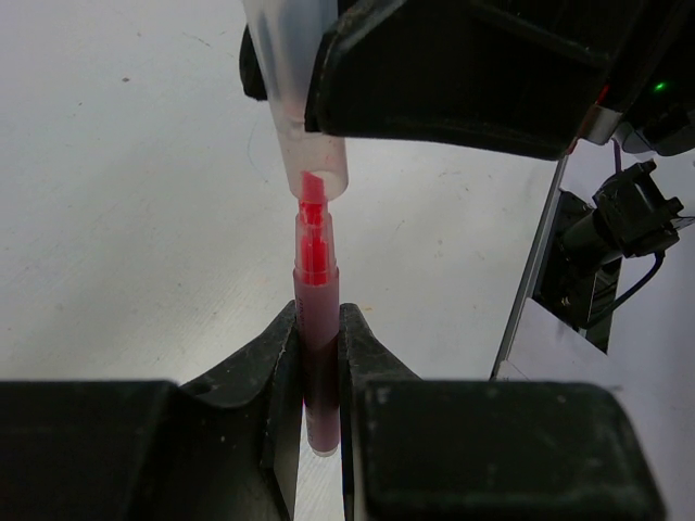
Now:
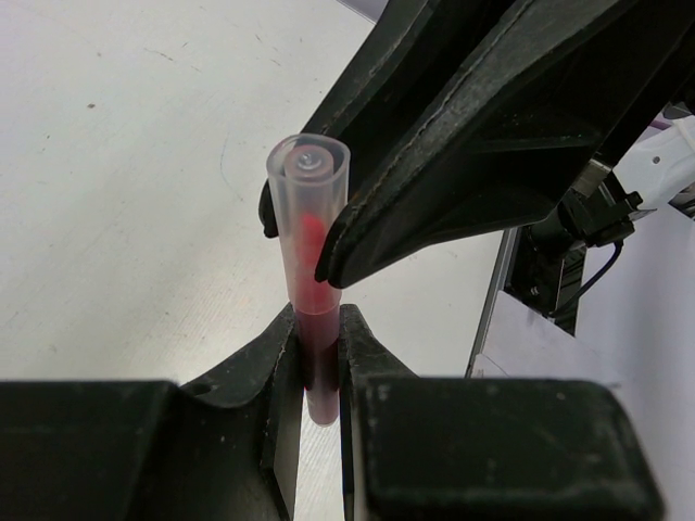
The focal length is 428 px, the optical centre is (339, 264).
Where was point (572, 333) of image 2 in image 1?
[604, 350]
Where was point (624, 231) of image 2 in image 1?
[667, 240]
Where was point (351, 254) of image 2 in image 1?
moved
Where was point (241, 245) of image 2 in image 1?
[262, 225]
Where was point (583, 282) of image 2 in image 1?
[618, 295]
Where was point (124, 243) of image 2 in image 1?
[144, 211]
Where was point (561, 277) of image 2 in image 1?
[594, 291]
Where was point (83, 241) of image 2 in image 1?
[103, 205]
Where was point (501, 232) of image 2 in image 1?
[530, 240]
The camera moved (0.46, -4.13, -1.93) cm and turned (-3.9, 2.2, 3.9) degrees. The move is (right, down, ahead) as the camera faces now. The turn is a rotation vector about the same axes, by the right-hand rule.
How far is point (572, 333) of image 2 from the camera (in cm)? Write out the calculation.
Same point in image 1: (604, 350)
Lens distortion: small
Corrected for the turn = (604, 350) rotated by (3.9, -2.2, -3.9) degrees = (583, 301)
Shift in y = 301 - 333 = -32 px
Pixels from centre = 301 - 264 = 37 px
Depth = (focal length * move down - pixels from centre * move ahead) / shift = (428 * (-4.13) - 37 * (-1.93)) / (-32) = (-1767.64 - (-71.41)) / (-32) = -1696.23 / (-32) = 53.0 cm
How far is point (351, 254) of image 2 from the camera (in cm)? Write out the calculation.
Same point in image 1: it moved, so can't triangulate
Depth ≈ 8.9 cm
